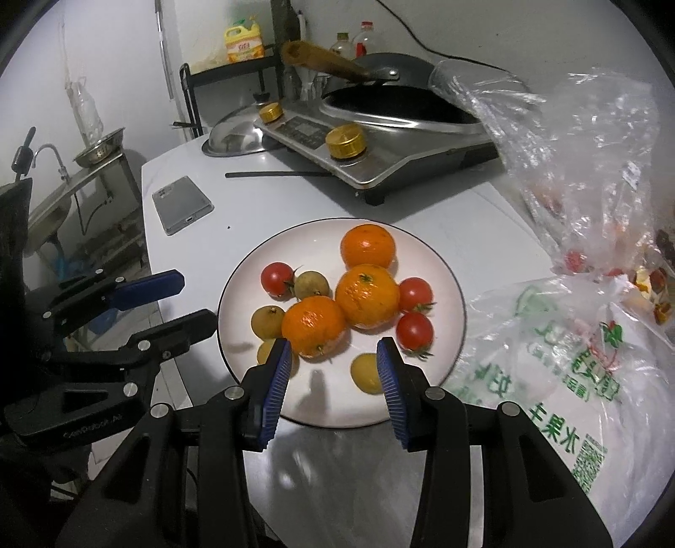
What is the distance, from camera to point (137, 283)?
0.14 meters

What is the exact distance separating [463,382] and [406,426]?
0.375 ft

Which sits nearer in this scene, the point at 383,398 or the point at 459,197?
the point at 383,398

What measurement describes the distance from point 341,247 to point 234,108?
1.14 m

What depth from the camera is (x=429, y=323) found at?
163 millimetres

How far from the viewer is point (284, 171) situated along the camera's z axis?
38.1 centimetres

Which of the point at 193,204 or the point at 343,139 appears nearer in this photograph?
the point at 343,139

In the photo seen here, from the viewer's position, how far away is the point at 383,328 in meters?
0.19

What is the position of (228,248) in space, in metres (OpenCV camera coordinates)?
(-0.115, -0.029, 0.267)

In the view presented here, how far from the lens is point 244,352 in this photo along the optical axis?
0.558 ft

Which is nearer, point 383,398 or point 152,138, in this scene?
point 383,398

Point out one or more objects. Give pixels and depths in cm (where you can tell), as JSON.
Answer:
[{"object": "plastic bags", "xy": [561, 350]}, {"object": "plate", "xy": [458, 295], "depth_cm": 17.4}, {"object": "tomatoes", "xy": [416, 331], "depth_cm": 16.0}]

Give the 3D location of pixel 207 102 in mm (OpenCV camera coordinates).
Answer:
(-563, -774, 866)

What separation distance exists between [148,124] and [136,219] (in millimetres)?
640

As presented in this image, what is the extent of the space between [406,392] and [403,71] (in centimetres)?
46.9

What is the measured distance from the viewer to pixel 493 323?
0.17 metres

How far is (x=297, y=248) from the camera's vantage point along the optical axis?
23.2 centimetres

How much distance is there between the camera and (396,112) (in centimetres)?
29.3
